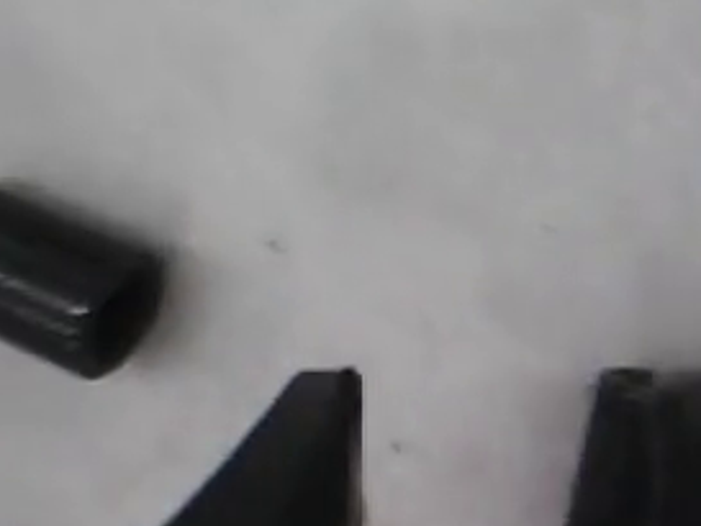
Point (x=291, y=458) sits 9.9 centimeters from the camera.
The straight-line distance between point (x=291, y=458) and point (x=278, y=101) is 7.5 centimeters.
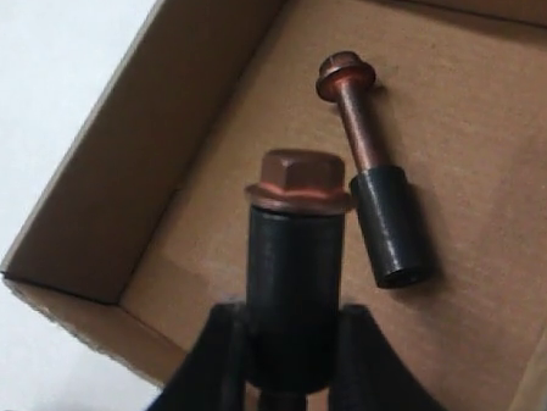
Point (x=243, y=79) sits 23.2 centimeters from the camera.
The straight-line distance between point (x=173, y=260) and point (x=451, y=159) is 10.3 centimeters.
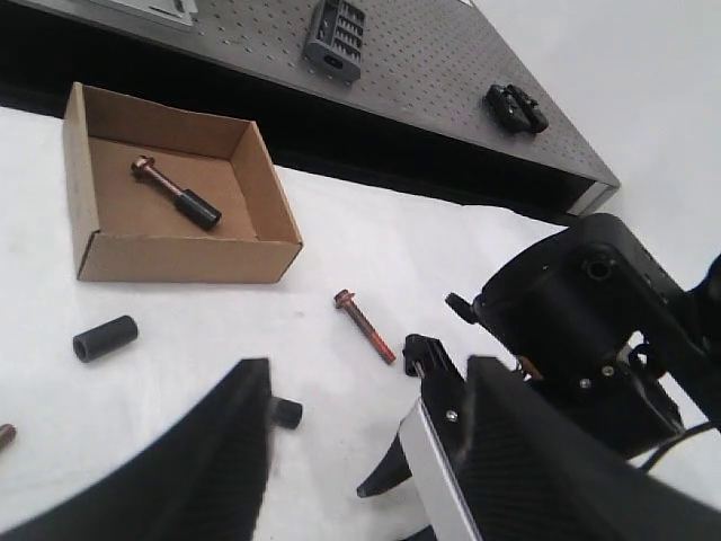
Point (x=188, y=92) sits 53.4 centimeters from the camera.
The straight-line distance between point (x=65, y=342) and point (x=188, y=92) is 28.6 centimeters.
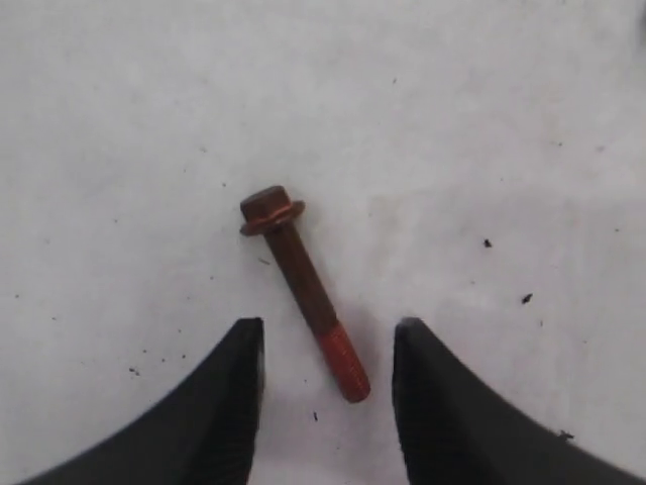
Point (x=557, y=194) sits 14.7 centimeters from the camera.
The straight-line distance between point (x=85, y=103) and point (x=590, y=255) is 15.7 centimeters.
